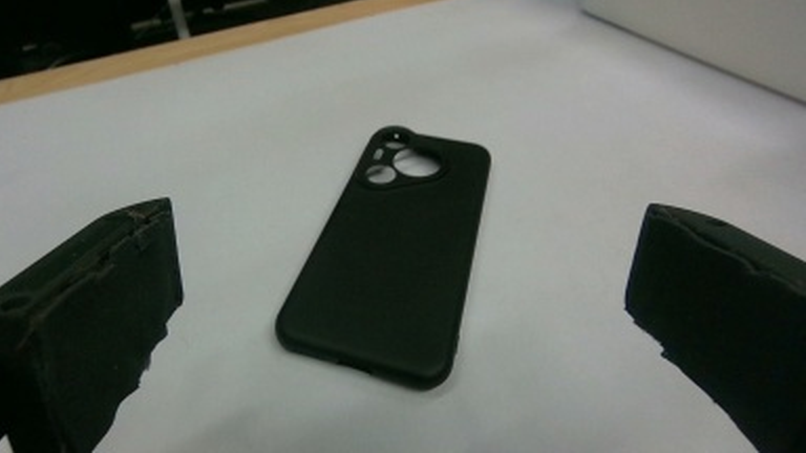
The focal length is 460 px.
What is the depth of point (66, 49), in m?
1.646
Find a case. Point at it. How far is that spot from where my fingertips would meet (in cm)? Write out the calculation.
Where the fingertips would meet: pixel (400, 232), depth ≈ 11.4 cm
Case: pixel (389, 254), depth ≈ 22.3 cm
Ahead = object depth − fingertip depth = 22.3 − 11.4 = 10.9 cm
Right of the fingertips ≈ 0.4 cm
Down from the fingertips ≈ 1.8 cm
Distance = √(ahead² + right² + down²) = √(10.9² + 0.4² + 1.8²) = 11.1 cm
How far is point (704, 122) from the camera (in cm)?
32.0
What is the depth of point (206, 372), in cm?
19.2
